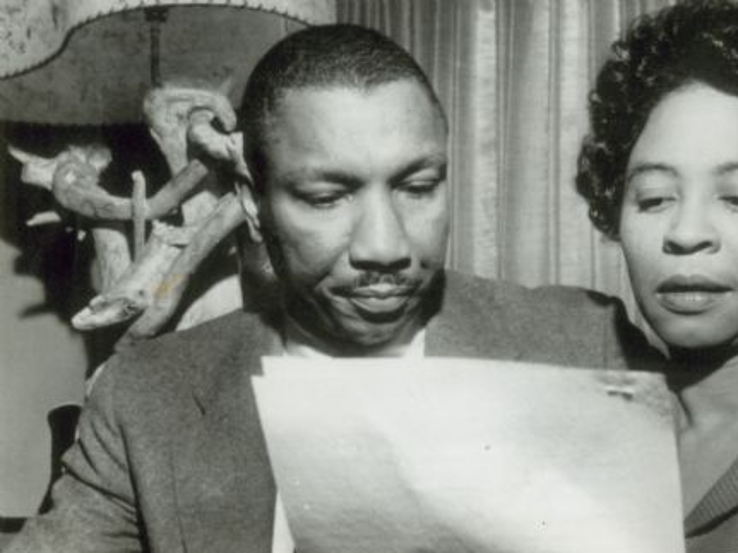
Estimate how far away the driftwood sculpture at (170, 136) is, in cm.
206.1
